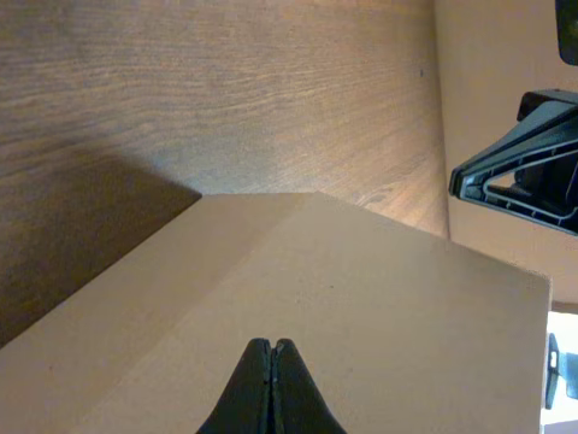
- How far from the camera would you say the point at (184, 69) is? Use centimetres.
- 28.7 centimetres
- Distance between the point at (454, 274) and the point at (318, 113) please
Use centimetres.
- 29.2 centimetres
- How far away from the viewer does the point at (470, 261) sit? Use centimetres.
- 20.1 centimetres
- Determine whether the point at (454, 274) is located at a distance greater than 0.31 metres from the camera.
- no
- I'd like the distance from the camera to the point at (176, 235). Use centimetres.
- 25.5 centimetres
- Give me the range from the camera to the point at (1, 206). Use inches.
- 7.6 inches
